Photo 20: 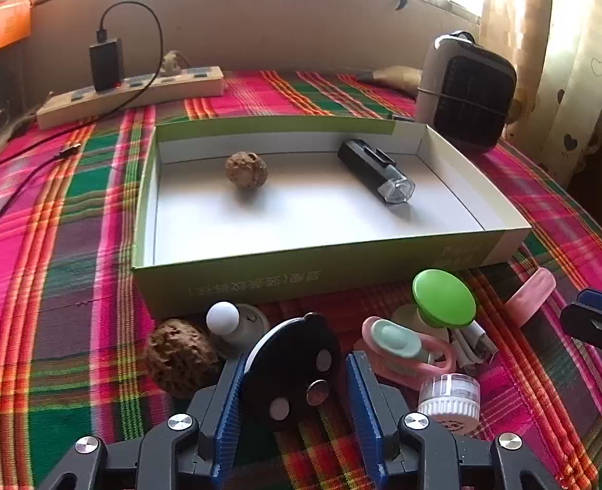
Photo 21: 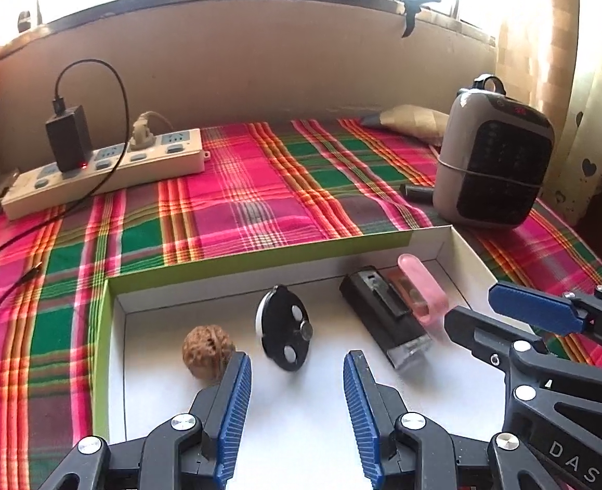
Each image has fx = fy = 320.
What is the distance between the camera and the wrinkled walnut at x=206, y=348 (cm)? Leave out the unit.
14.6
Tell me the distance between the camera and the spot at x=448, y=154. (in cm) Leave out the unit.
25.0
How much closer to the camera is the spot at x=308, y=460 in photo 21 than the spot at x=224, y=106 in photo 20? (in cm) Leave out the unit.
20.8
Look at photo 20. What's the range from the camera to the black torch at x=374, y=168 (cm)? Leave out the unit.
22.4
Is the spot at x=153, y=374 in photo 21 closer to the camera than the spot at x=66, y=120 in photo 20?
yes
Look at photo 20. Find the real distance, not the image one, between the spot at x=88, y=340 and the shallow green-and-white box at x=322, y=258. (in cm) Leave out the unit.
11.7
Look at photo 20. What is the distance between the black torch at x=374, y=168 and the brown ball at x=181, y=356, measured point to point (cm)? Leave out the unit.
18.1
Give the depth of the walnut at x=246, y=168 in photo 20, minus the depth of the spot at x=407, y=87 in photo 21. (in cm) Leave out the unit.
-30.4
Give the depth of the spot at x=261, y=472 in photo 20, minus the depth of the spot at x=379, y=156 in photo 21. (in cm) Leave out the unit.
-29.4
